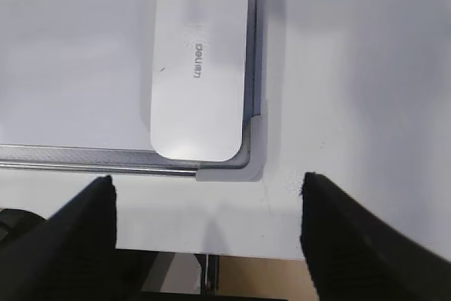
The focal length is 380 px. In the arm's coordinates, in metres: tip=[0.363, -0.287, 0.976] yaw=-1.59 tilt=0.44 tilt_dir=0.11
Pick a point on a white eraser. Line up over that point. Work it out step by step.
White eraser: at (199, 65)
Where the gripper would land: (215, 160)
Error right in the image ≈ -0.010 m
Error up in the image ≈ 0.063 m
Image right, in the arm's axes = (cos(yaw), sin(yaw)) = (cos(-1.59), sin(-1.59)) = (-0.019, -1.000)
Image up, in the arm's axes = (-sin(yaw), cos(yaw)) = (1.000, -0.019)
Move = error right · image right + error up · image up = -0.010 · (-0.019, -1.000) + 0.063 · (1.000, -0.019) = (0.063, 0.009) m
New position = tip + move = (0.363, -0.287) + (0.063, 0.009) = (0.426, -0.278) m
Distance to move = √(0.063² + 0.009²) = 0.064 m
Lined up already (within 0.02 m)? 0.064 ≥ 0.02, so no
